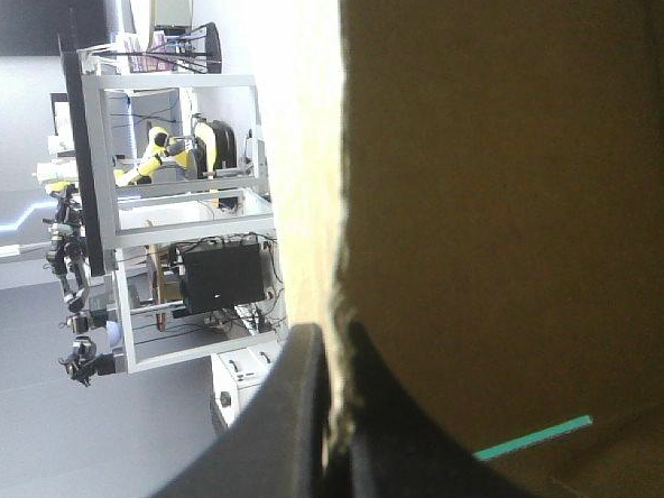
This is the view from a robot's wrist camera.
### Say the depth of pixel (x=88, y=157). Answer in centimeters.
~145.9 cm

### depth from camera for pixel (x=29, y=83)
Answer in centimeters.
~369.7 cm

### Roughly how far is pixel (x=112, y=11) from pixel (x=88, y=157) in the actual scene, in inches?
~108.8 in

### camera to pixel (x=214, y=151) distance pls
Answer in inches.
~148.7 in

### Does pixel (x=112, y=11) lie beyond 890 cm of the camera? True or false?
false

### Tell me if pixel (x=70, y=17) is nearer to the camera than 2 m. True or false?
false

